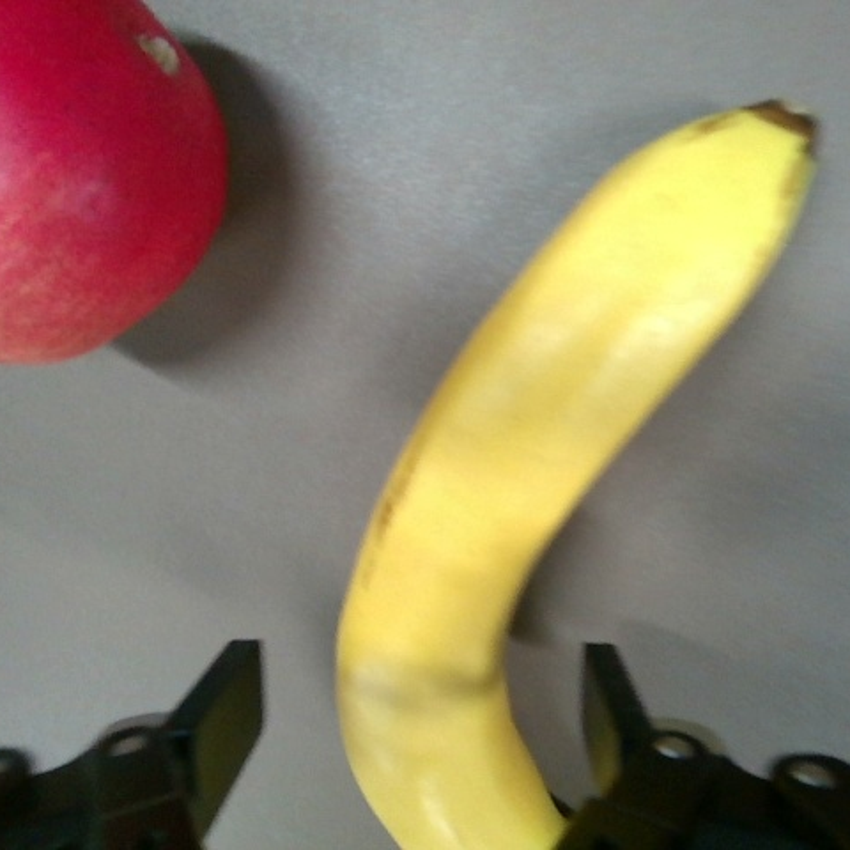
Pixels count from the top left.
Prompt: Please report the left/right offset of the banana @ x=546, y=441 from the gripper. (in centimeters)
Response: right 2.6cm

